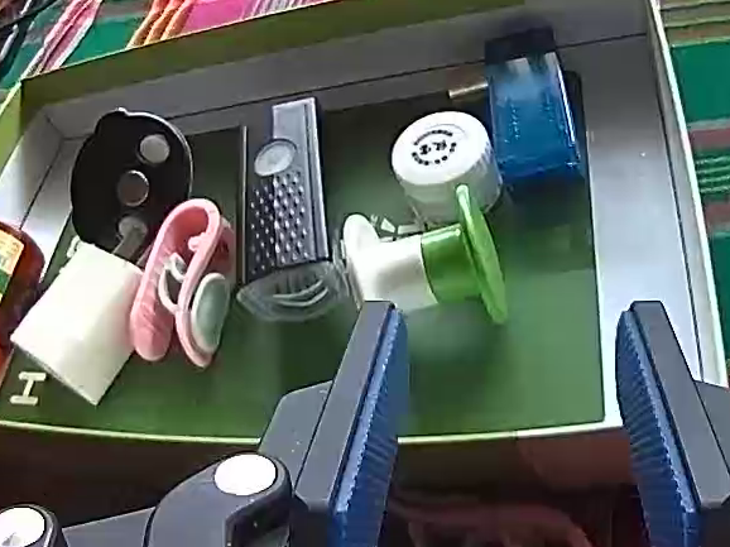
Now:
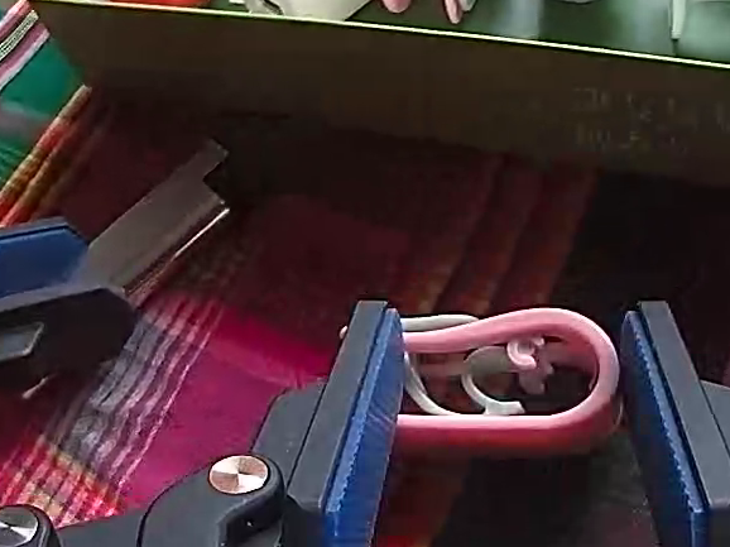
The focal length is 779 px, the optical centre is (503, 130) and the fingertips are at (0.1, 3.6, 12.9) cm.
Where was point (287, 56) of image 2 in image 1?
[67, 453]
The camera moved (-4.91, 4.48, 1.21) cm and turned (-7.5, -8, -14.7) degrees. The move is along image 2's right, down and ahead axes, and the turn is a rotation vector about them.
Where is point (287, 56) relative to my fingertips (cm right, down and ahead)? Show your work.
Match in image 1: (67, 453)
Lens distortion: too large to triangulate
Depth ≈ 16.2 cm
Right of the camera = (x - centre x) * depth / focal length = (287 - 503) * 16.2 / 779 = -4.5 cm
Down from the camera = (y - centre y) * depth / focal length = (56 - 130) * 16.2 / 779 = -1.5 cm
Offset = (right, down, depth) - fingertips = (-4.5, -1.5, 16.2) - (0.1, 3.6, 12.9) = (-4.6, -5.1, 3.3) cm
Would closing now pinch that exact spot? no
